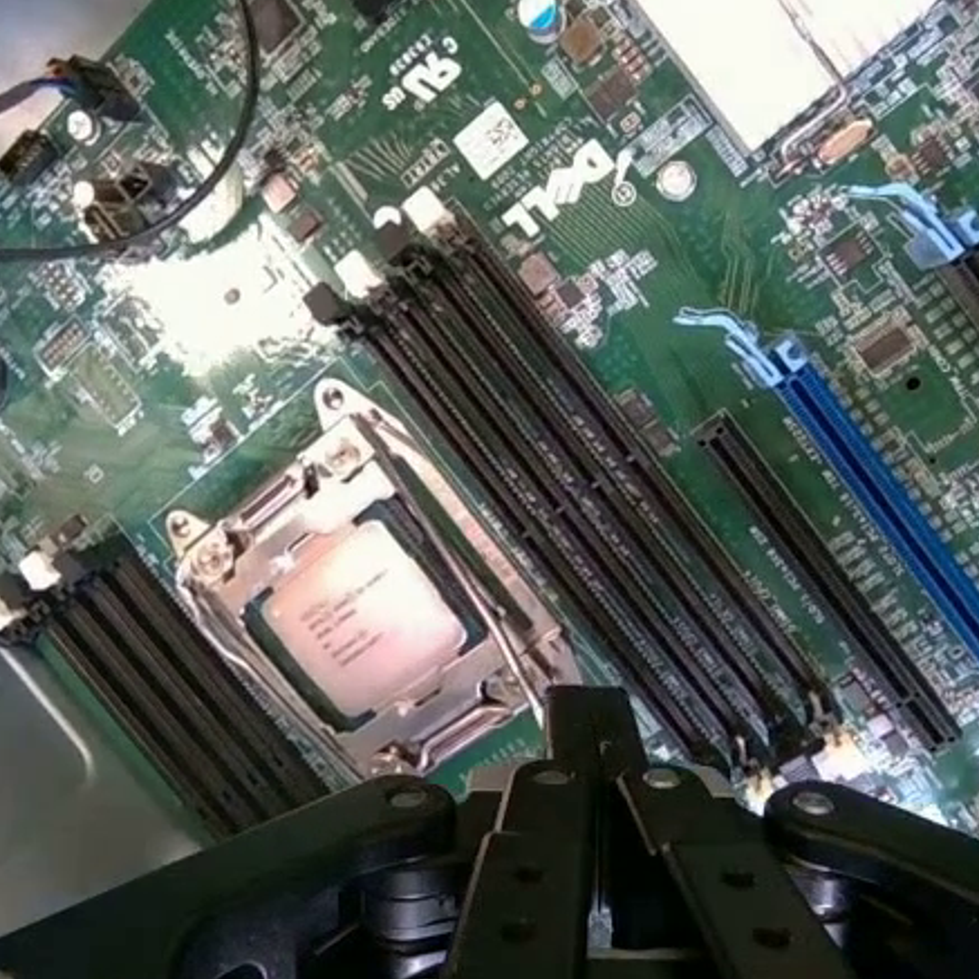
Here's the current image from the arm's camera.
**Would it be wrong to say the part of the heat sink near (778, 16) is in the left half of the picture? Return JSON.**
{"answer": "yes"}

**If every pixel's x were replaced by width minus x, which side would the metal-framed socket land on, right or left? Return JSON.**
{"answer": "right"}

**Which side should I shove the metal-framed socket from, left or right, so it slides out of the frame across the closer side edge? Return JSON.**
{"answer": "right"}

